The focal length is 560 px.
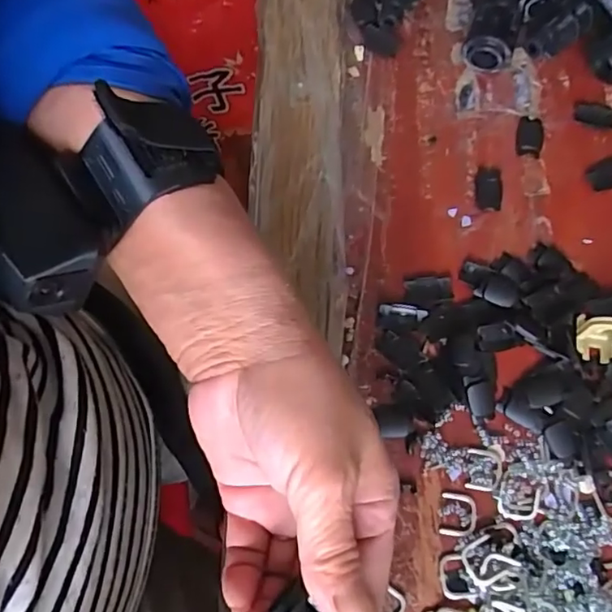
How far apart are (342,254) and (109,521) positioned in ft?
0.584

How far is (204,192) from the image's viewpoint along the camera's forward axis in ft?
0.662

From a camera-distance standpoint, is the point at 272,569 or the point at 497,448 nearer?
the point at 272,569

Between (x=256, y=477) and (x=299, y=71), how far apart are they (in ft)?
0.701

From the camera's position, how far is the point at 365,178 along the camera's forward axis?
0.304 metres

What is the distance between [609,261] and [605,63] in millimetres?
111

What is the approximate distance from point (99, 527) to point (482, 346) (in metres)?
0.206

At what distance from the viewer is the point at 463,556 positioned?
10.08 inches

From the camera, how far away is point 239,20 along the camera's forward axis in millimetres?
694

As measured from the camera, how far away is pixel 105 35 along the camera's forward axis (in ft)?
0.665

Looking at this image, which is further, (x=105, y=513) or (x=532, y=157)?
(x=532, y=157)

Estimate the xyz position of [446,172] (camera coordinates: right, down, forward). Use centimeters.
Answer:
(7.7, -7.3, 30.5)

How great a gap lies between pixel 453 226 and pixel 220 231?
14.8 cm

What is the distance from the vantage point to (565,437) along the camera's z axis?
0.874 feet

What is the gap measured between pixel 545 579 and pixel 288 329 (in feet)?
0.562

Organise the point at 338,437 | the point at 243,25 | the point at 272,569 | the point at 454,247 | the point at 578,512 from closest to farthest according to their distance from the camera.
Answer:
the point at 338,437 < the point at 272,569 < the point at 578,512 < the point at 454,247 < the point at 243,25

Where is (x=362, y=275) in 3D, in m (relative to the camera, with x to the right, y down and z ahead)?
(0.029, -0.016, 0.291)

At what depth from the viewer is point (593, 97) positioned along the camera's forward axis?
0.315 metres

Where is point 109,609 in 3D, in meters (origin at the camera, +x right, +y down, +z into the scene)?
(-0.098, 0.152, 0.280)

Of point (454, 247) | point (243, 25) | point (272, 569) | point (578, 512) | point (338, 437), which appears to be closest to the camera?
point (338, 437)

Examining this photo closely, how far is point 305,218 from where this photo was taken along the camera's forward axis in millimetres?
281

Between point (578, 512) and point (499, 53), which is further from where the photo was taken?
point (499, 53)

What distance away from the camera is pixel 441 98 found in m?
0.317
